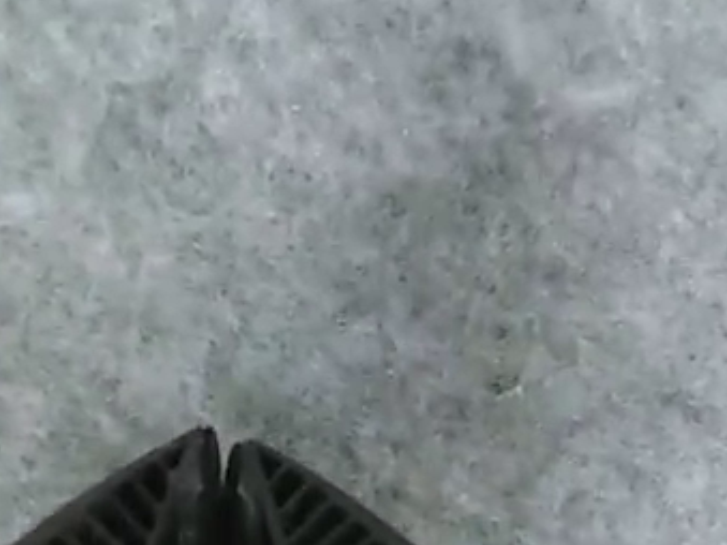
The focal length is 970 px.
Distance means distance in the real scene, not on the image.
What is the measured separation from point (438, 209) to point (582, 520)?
58 millimetres

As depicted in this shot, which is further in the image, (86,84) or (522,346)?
(522,346)

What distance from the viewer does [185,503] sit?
113 millimetres

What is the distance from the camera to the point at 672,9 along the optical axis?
0.615 feet

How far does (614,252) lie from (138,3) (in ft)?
0.300

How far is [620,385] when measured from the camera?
174 millimetres

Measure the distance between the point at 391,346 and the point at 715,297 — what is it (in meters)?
0.065

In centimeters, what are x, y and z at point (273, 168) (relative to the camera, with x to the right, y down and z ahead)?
(-1.4, -1.6, 15.3)

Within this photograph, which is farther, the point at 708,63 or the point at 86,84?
the point at 708,63

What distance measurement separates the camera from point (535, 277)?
0.170 meters

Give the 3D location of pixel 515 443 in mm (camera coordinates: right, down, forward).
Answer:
(25, 28, 164)

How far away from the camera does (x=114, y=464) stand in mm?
137

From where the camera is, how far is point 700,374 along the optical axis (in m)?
0.181

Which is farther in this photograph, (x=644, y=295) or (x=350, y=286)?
(x=644, y=295)

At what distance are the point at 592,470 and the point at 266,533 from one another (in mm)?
77

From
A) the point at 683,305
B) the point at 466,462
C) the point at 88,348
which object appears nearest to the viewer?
the point at 88,348

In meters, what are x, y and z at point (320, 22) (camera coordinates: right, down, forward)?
(-0.007, -0.040, 0.159)

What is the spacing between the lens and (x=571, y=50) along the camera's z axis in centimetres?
17.7

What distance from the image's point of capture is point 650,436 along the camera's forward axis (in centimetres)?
17.5

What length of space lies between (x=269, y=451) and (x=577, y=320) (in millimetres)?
69

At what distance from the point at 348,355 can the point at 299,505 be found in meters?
0.041

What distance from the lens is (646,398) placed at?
17.6 centimetres

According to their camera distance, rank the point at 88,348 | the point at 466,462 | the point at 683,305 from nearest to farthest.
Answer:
1. the point at 88,348
2. the point at 466,462
3. the point at 683,305
